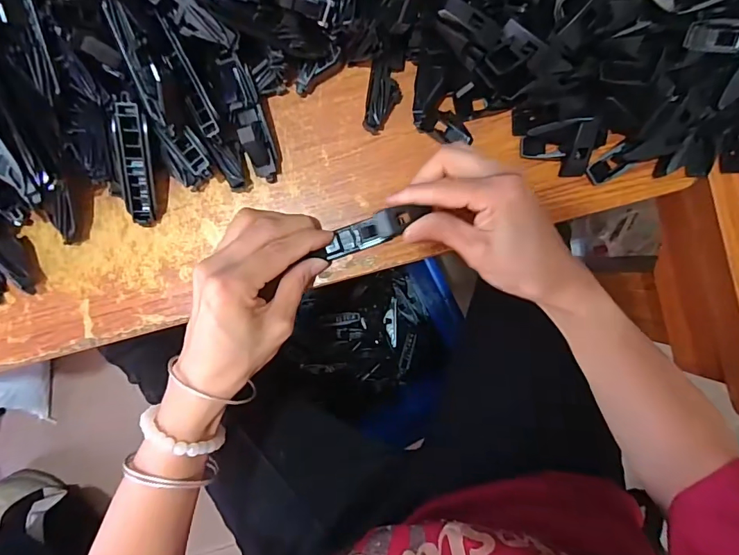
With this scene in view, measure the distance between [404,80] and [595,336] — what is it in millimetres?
217

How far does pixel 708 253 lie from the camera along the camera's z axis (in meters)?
0.359

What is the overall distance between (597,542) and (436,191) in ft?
1.109

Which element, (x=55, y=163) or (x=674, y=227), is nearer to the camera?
(x=55, y=163)

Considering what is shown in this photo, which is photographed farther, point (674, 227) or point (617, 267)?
point (617, 267)

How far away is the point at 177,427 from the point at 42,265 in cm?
14.8

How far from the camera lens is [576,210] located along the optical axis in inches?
12.75

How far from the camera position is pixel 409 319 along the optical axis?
29.97 inches

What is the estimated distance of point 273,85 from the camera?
301 millimetres

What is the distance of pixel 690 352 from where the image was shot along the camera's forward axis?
1.418 feet

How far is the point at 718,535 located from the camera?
0.251 m

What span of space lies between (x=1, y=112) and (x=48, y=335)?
145 millimetres

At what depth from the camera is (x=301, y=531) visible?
1.423 feet

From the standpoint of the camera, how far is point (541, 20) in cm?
28.7

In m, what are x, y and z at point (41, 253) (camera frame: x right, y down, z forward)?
(-0.224, -0.016, 0.301)

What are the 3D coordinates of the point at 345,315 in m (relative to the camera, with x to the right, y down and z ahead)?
(-0.042, 0.065, 0.768)

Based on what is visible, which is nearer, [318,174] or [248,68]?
[248,68]

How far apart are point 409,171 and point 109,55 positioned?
0.652 ft

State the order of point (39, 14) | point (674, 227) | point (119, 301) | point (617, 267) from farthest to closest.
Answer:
point (617, 267)
point (674, 227)
point (119, 301)
point (39, 14)

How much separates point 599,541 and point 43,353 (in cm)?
46.5

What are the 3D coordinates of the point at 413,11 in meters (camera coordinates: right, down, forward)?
(0.026, -0.159, 0.265)

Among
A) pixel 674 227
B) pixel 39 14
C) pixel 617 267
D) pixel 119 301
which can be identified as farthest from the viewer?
pixel 617 267

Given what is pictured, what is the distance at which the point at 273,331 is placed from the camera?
0.271m
